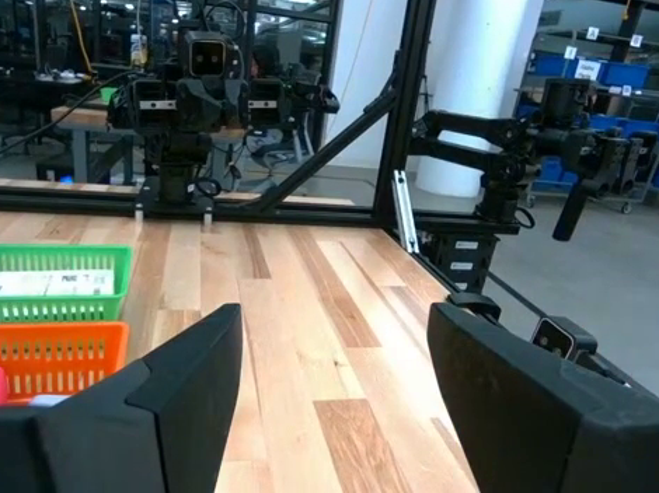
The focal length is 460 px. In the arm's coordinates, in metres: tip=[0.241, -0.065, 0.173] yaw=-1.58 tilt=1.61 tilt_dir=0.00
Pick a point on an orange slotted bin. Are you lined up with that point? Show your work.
Orange slotted bin: pixel (58, 357)
Spot straight below the gripper: below the image
Offset right in the image ~ -0.167 m
Offset up in the image ~ 0.183 m
Image right, in the arm's axes = (cos(yaw), sin(yaw)) = (cos(-1.58), sin(-1.58)) = (-0.009, -1.000)
Image up, in the arm's axes = (-sin(yaw), cos(yaw)) = (1.000, -0.009)
Move = offset right * image right + offset up * image up = -0.167 * (-0.009, -1.000) + 0.183 * (1.000, -0.009) = (0.185, 0.165) m
Target = tip + move = (0.241, -0.065) + (0.185, 0.165) = (0.426, 0.100) m
Distance to move = sqrt(0.185**2 + 0.165**2) = 0.248 m
Lined up (within 0.02 m)? 0.248 >= 0.02, so no
